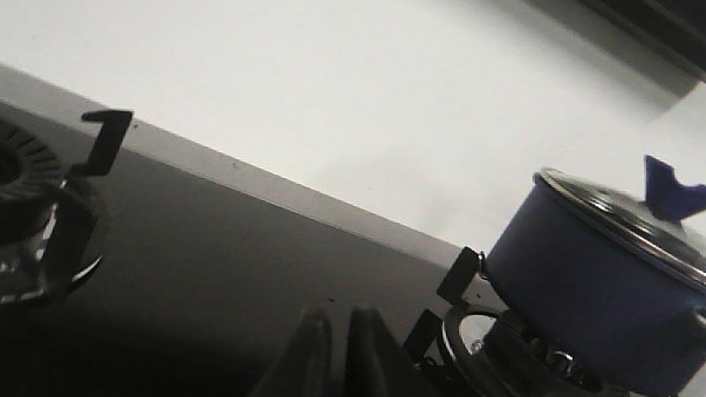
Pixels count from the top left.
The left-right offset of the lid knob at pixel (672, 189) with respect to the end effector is 22.0 cm right.
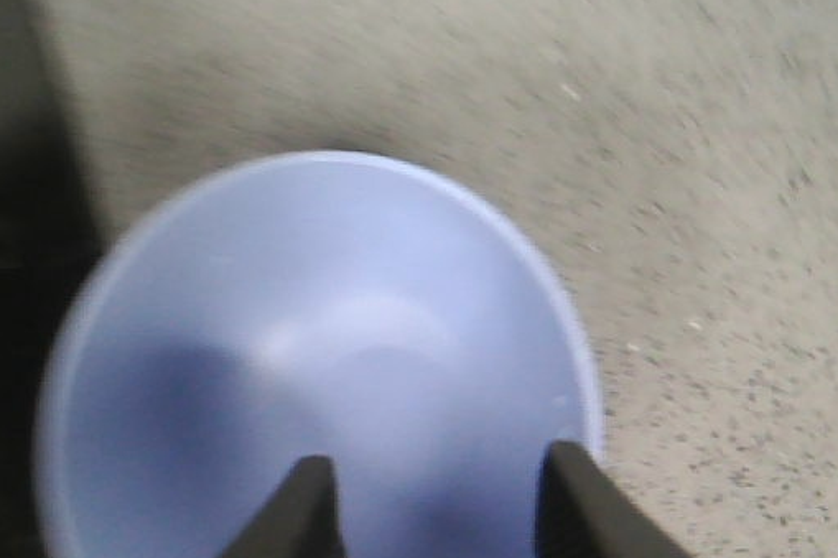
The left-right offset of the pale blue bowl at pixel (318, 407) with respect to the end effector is 4.0 cm left.
